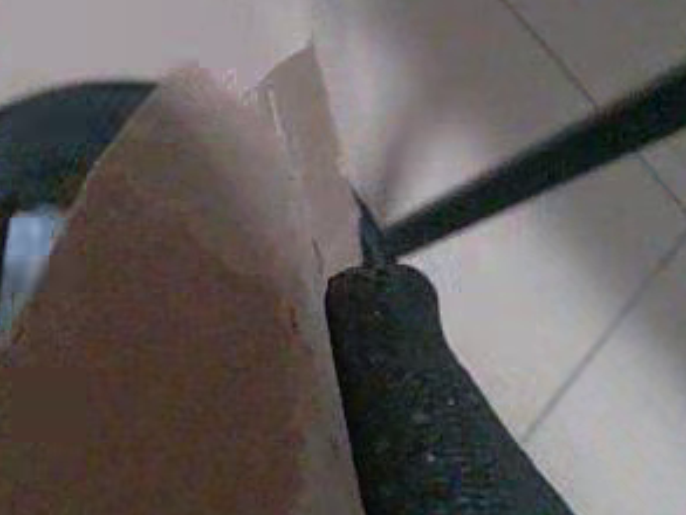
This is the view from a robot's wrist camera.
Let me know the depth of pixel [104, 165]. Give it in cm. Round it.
10 centimeters

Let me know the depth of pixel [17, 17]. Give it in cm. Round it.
64 centimeters

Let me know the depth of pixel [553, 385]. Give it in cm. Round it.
74 centimeters

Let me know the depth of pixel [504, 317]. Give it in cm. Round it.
73 centimeters

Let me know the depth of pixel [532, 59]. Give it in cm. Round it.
80 centimeters

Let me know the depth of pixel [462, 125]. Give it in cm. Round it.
76 centimeters

